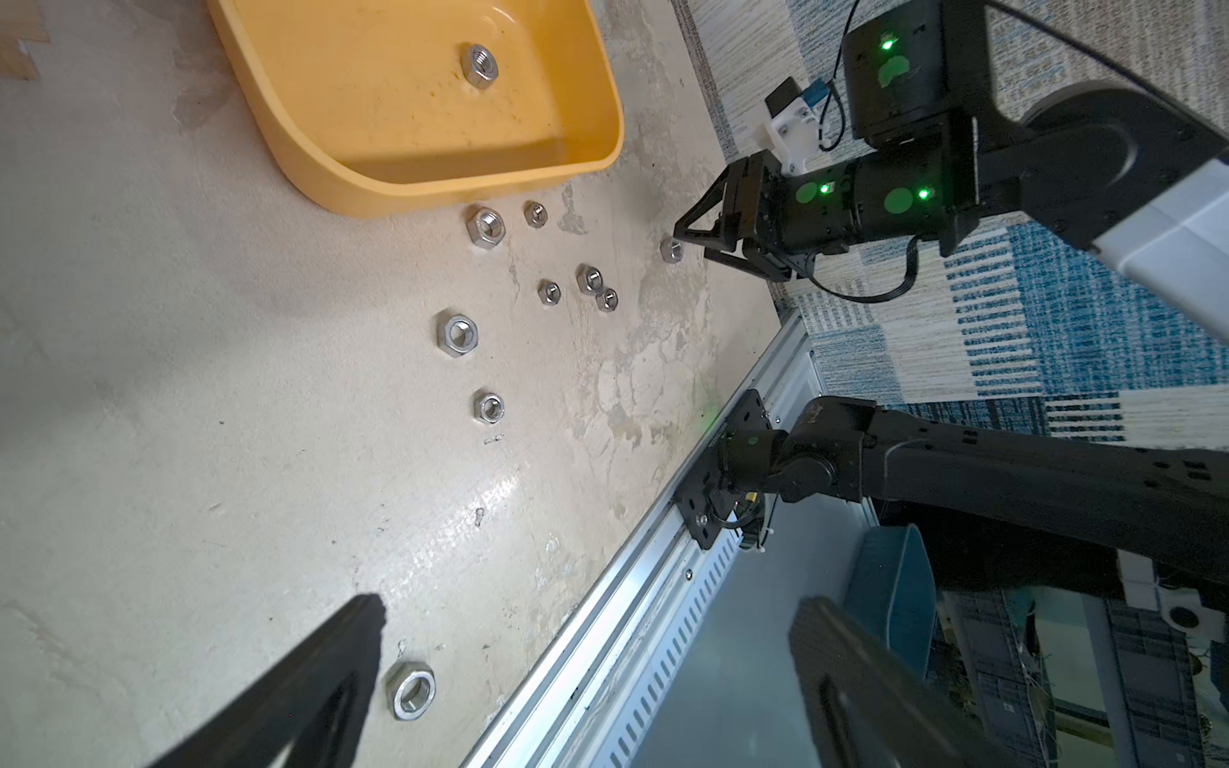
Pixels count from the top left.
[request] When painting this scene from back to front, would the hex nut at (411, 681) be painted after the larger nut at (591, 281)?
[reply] Yes
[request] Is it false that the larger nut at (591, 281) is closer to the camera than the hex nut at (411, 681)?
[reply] Yes
